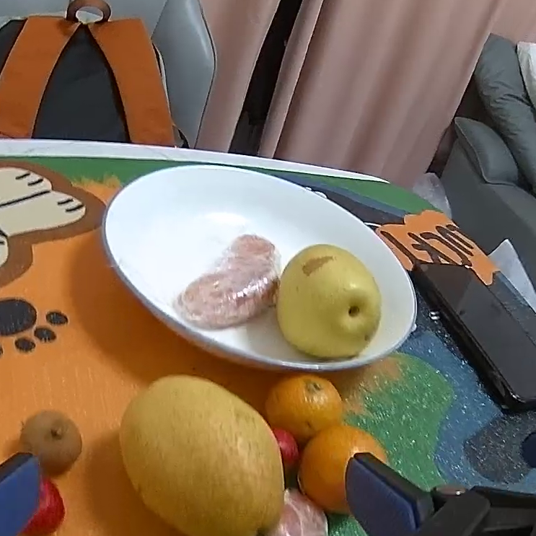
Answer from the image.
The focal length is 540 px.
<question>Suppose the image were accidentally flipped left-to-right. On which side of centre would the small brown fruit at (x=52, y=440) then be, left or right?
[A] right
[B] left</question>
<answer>[A] right</answer>
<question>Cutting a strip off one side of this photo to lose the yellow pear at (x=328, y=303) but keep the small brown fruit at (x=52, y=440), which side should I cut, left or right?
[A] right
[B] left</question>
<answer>[A] right</answer>
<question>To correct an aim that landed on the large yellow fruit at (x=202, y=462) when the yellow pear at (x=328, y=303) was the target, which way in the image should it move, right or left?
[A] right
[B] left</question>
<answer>[A] right</answer>
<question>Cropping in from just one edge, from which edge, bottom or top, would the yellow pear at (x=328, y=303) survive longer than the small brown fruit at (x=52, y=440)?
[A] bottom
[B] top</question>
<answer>[A] bottom</answer>
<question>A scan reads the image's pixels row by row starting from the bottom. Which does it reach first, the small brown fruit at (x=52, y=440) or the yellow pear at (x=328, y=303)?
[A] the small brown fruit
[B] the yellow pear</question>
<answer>[A] the small brown fruit</answer>
